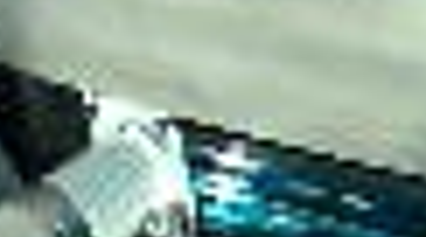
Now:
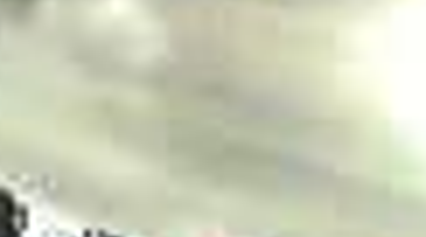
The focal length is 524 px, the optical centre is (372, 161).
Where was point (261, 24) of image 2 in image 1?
out of view
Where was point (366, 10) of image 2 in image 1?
out of view
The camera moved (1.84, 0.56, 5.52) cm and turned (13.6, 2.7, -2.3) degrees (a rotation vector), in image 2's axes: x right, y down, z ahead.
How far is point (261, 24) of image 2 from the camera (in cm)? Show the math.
Same point in image 1: out of view, so can't triangulate
Depth ≈ 24.2 cm
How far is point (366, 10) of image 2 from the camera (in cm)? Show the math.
Same point in image 1: out of view, so can't triangulate
Depth ≈ 22.3 cm
